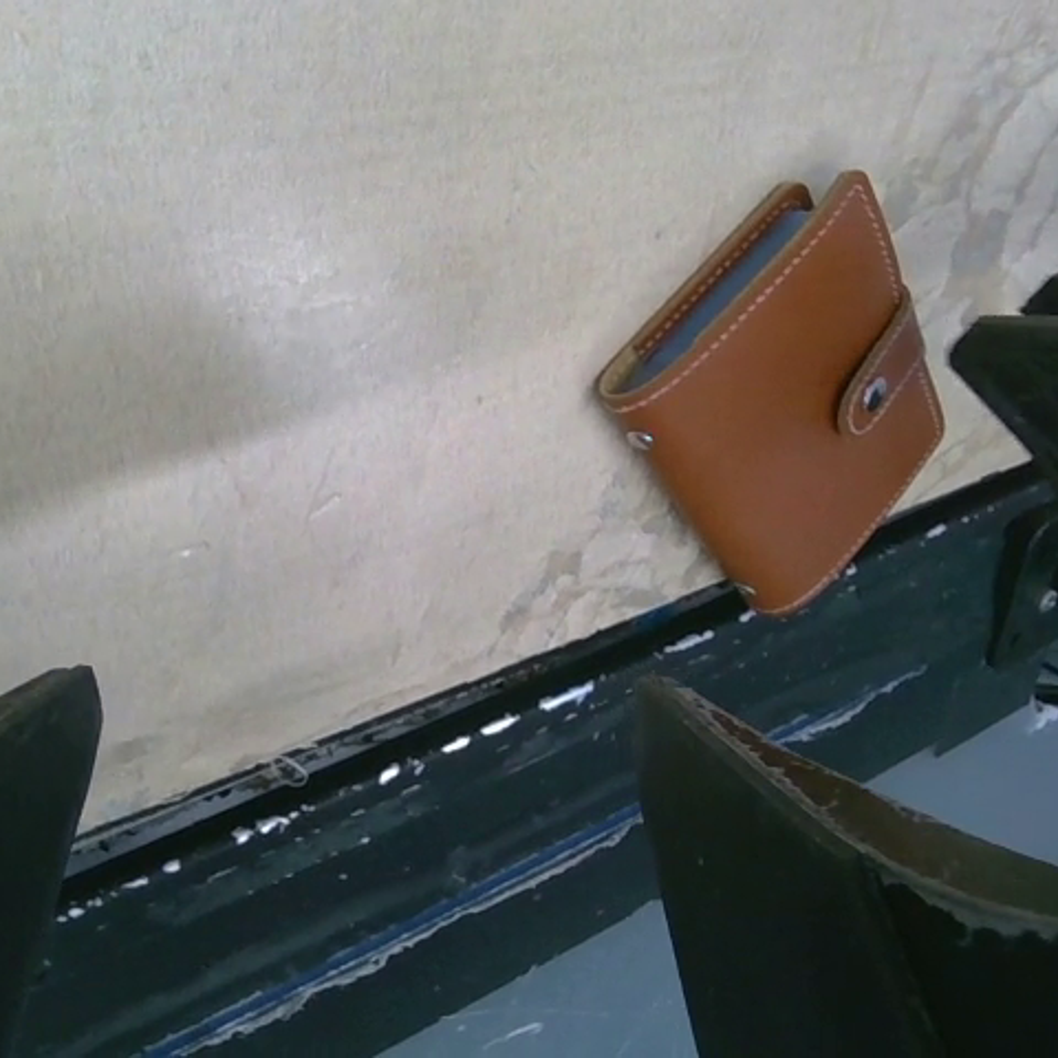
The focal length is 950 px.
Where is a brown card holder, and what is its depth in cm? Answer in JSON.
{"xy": [770, 391], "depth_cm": 23.0}
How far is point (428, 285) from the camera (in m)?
0.194
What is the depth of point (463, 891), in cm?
28.5
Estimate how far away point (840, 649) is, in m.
0.328
